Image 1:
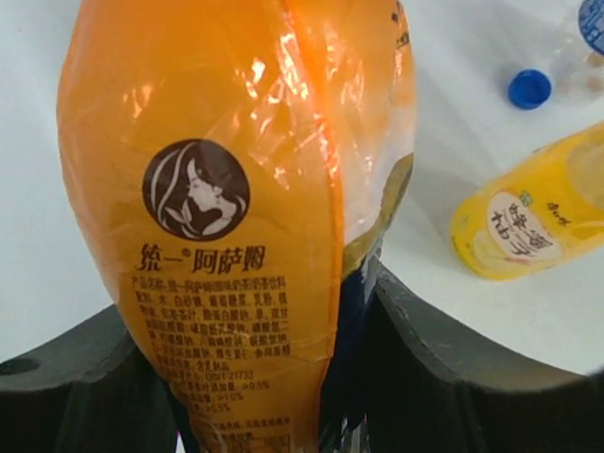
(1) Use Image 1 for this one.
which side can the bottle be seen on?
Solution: right
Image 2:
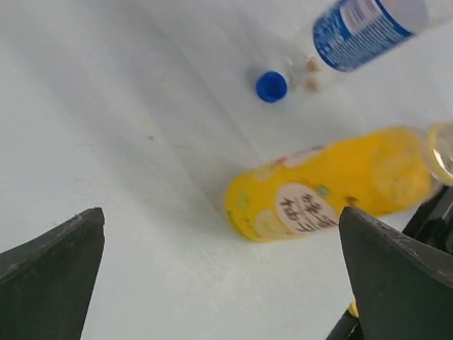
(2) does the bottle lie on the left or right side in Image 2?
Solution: right
